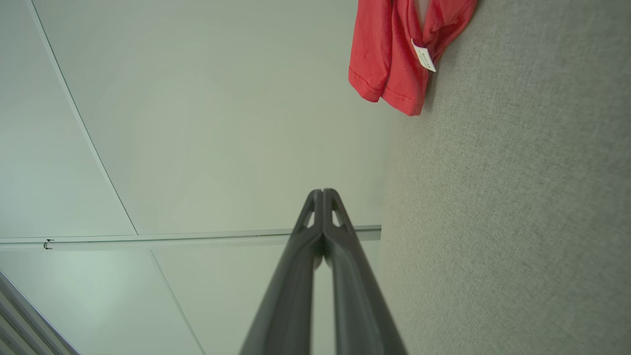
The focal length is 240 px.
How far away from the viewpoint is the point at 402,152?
294 mm

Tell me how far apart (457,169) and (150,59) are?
565 millimetres

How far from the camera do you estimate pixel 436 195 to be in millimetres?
225

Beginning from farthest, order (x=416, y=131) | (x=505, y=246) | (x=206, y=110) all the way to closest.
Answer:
(x=206, y=110)
(x=416, y=131)
(x=505, y=246)

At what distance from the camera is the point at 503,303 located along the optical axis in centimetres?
16.0

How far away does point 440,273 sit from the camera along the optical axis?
0.748ft

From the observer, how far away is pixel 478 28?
157mm

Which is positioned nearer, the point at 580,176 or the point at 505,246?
the point at 580,176

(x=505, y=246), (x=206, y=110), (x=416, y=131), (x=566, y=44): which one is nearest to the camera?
(x=566, y=44)

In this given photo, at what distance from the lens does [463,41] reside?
0.172m

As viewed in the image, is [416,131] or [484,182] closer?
[484,182]

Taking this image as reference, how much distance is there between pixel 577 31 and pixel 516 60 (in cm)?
3.2

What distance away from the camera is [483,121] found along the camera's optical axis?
16.1 centimetres

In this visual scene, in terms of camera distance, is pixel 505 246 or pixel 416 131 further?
pixel 416 131

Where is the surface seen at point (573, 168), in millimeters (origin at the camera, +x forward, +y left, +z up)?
(111, -123, 4)

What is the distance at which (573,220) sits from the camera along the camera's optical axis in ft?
0.372

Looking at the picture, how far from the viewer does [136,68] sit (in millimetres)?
474

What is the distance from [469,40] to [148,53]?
0.546m

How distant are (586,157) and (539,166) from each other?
2.2 centimetres

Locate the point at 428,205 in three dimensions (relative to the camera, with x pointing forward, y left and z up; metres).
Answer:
(0.241, -0.112, -0.028)

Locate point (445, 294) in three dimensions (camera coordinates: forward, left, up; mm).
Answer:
(224, -121, -110)

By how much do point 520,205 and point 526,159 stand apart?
28 millimetres

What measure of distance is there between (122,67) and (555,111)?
0.652 m
